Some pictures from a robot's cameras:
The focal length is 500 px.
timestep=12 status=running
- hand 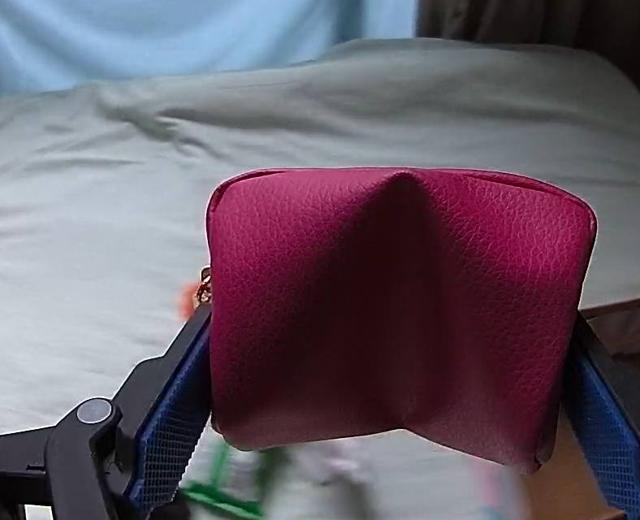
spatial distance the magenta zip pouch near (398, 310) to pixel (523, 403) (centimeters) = 3.1
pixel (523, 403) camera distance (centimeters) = 8.8
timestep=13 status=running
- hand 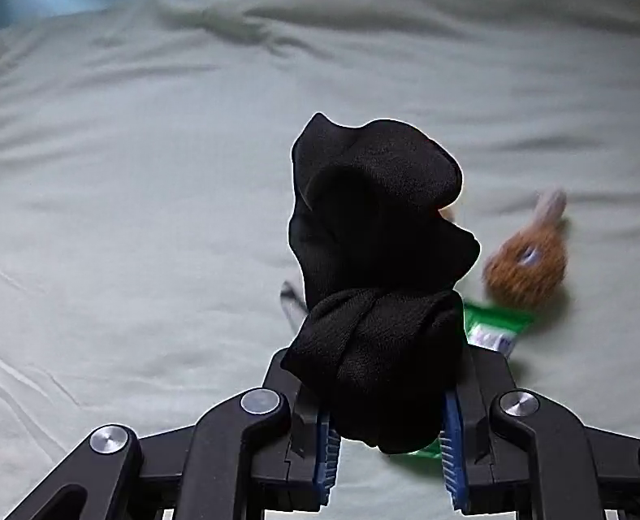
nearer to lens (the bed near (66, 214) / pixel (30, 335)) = pixel (30, 335)
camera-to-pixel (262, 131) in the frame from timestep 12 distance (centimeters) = 60.2
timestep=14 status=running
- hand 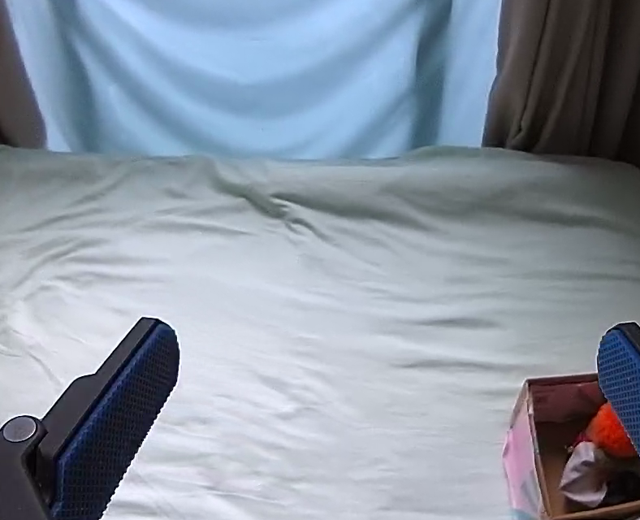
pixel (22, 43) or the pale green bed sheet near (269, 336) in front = pale green bed sheet near (269, 336)
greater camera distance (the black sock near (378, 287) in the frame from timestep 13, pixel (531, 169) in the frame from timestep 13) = pixel (531, 169) in the frame from timestep 13
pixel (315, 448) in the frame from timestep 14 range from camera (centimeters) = 52.7
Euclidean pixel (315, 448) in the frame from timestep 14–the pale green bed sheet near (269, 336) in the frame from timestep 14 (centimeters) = 17.3
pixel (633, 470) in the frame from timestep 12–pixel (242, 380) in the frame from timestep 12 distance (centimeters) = 7.2
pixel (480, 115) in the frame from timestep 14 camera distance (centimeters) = 98.0
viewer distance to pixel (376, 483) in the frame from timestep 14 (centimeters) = 49.3
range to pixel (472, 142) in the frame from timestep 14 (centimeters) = 102.1
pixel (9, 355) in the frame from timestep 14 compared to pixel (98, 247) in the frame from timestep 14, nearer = pixel (9, 355) in the frame from timestep 14
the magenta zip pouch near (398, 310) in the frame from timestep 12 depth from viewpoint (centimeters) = 9.6
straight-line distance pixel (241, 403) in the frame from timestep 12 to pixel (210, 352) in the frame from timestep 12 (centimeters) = 1.2
